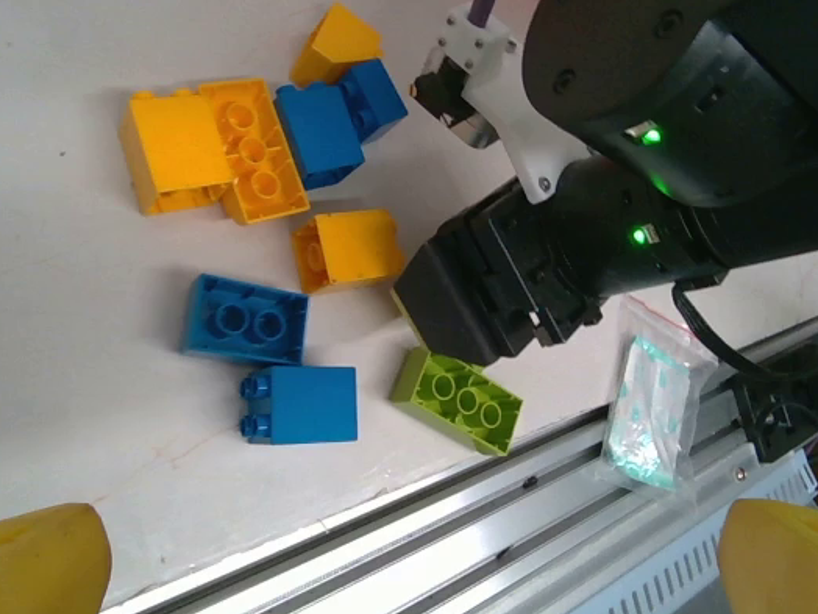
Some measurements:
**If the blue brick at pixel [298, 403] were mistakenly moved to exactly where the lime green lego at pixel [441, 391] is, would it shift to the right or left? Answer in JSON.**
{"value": "right"}

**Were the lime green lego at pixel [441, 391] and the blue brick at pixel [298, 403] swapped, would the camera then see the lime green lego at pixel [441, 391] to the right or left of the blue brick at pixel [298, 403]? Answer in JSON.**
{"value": "left"}

